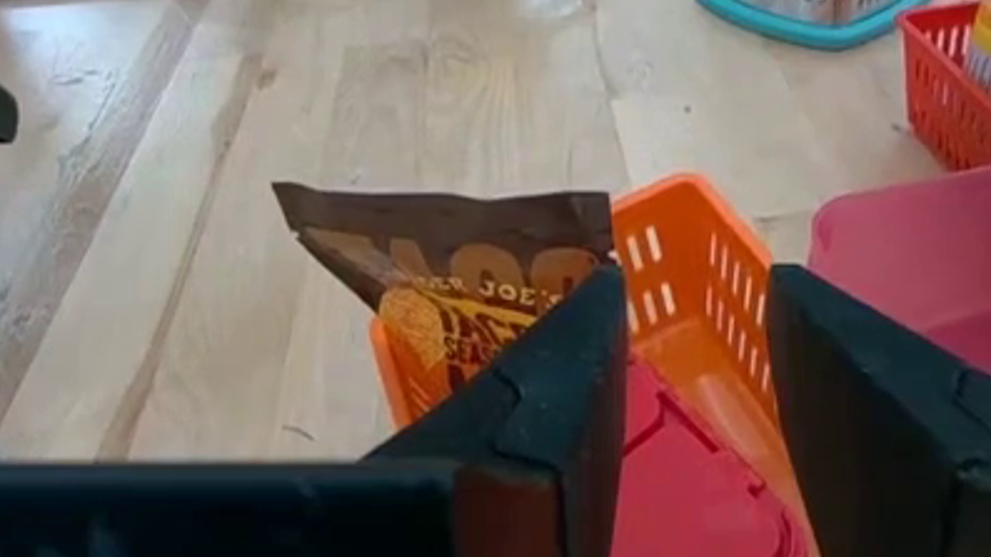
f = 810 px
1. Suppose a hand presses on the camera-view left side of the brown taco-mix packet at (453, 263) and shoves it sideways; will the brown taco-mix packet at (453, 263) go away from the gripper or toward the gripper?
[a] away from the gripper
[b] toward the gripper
b
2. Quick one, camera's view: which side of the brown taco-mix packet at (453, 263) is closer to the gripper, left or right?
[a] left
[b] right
b
